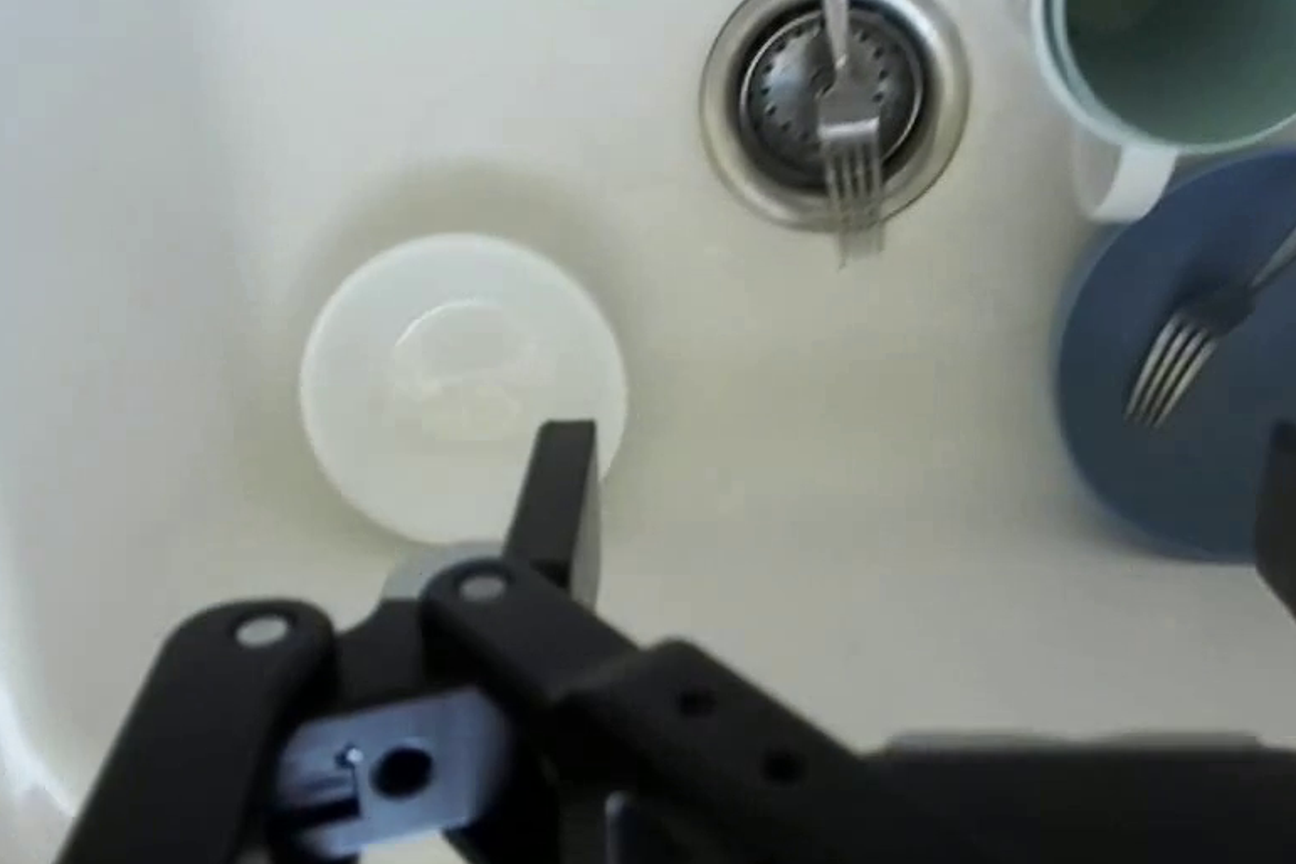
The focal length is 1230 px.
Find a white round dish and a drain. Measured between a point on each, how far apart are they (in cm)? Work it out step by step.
White round dish: at (464, 385), depth ≈ 53.7 cm
Drain: at (779, 101), depth ≈ 52.9 cm
Difference in the image plane ≈ 18.3 cm
Depth difference = 53.7 − 52.9 = 0.8 cm
Distance = √(difference in the image plane² + depth difference²) = √(18.3² + 0.8²) = 18.3 cm
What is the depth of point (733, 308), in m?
0.552
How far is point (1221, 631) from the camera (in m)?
0.594
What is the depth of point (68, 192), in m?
0.488
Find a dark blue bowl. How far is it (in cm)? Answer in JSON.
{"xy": [1271, 360], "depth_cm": 54.9}
